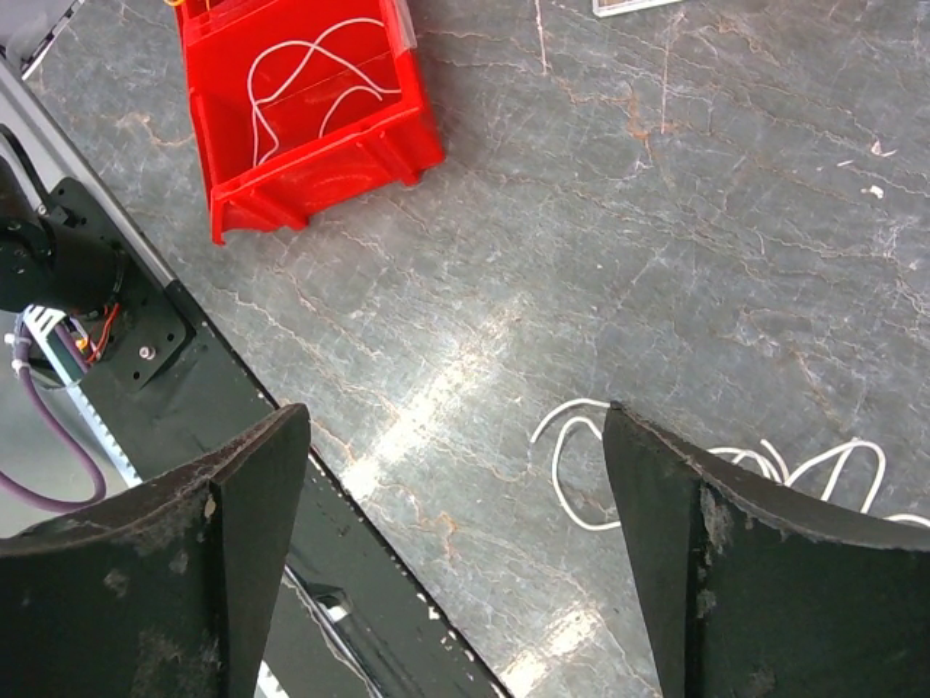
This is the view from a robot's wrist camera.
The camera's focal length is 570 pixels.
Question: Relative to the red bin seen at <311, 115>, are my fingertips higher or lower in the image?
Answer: lower

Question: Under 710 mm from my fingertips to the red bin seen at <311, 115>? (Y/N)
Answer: Y

